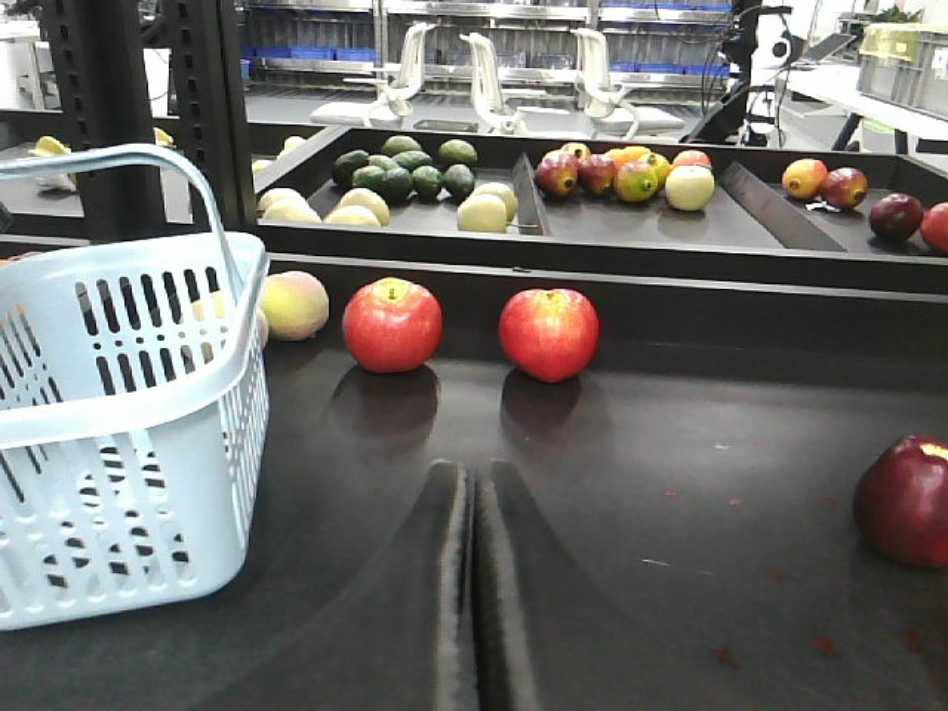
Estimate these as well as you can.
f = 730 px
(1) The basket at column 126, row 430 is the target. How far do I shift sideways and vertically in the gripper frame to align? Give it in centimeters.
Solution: The alignment correction needed for the basket at column 126, row 430 in the gripper's own frame is 15.9 centimeters to the left and 9.6 centimeters down.
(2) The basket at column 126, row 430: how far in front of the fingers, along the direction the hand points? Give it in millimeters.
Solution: Approximately 209 millimeters.
